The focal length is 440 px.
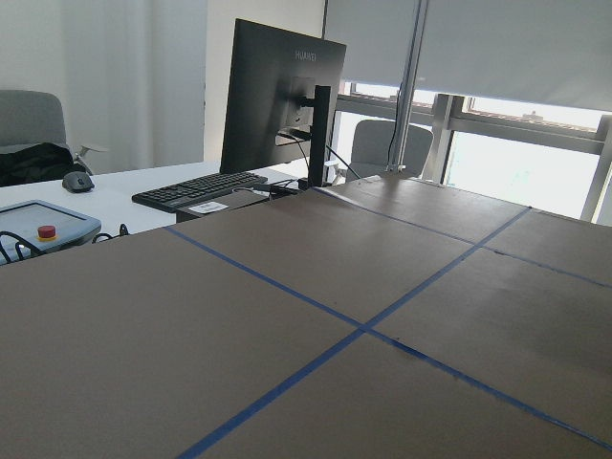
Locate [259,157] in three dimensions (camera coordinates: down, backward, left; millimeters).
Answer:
(-174, -1042, 109)

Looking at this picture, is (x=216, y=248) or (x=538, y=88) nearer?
(x=216, y=248)

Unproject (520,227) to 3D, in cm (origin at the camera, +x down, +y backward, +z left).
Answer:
(-0.9, -93.9, -45.4)

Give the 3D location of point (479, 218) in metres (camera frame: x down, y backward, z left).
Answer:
(-0.028, -0.969, -0.379)

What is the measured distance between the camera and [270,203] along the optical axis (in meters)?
0.922

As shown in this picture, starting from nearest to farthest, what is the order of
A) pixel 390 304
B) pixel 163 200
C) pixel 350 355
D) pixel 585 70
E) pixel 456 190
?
pixel 350 355 → pixel 390 304 → pixel 163 200 → pixel 456 190 → pixel 585 70

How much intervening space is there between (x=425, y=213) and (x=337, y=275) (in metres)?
0.401

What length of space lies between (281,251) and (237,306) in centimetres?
18.4

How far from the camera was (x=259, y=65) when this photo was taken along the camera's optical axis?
0.931 metres

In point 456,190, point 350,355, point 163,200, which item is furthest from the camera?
point 456,190

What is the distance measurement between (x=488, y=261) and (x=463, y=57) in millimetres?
1831

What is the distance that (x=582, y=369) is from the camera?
1.594ft

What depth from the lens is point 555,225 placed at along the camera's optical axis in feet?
3.210

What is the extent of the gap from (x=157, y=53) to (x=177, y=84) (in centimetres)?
19.4

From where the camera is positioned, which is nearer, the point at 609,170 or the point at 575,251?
the point at 575,251

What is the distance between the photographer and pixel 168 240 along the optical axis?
2.276 feet

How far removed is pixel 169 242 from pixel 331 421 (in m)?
0.412

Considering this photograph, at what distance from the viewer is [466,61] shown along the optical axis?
2246 mm

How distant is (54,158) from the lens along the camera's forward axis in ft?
6.550

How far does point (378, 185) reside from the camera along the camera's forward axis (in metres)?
1.154

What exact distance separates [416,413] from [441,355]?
0.339 ft

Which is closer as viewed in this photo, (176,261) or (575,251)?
(176,261)

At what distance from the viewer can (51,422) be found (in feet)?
1.138
